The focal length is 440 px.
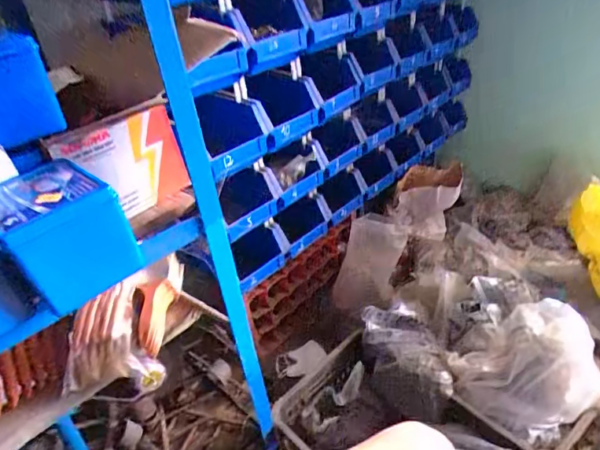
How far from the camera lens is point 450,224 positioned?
4.805ft

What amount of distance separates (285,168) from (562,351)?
25.53 inches

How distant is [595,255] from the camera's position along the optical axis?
0.998 metres

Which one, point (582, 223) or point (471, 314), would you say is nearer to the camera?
point (471, 314)

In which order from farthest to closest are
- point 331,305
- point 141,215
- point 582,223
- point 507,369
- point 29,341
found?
point 331,305
point 582,223
point 507,369
point 29,341
point 141,215

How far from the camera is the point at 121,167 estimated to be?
0.515 meters

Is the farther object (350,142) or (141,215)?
(350,142)

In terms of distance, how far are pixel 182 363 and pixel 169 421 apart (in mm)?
132

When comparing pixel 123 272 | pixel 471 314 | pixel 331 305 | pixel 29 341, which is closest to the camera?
pixel 123 272

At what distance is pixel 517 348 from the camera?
2.684 feet

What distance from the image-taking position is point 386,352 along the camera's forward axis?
93.1cm

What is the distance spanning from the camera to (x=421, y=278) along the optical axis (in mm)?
1051

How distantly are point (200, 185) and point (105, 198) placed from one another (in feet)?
0.394

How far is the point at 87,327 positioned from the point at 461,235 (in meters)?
1.008

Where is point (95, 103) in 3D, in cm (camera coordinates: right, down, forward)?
(-27.9, -16.7, 62.4)

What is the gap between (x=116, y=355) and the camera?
629 mm

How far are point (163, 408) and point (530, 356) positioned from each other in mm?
728

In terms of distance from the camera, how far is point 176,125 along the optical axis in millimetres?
462

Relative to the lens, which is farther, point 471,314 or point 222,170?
point 471,314

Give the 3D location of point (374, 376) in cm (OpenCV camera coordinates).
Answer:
(15.8, 31.9, 92.0)

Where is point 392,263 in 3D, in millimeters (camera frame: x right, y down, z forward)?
(237, 99, 1110)

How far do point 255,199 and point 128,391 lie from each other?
0.471 m

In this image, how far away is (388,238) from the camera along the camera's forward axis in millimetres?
1100
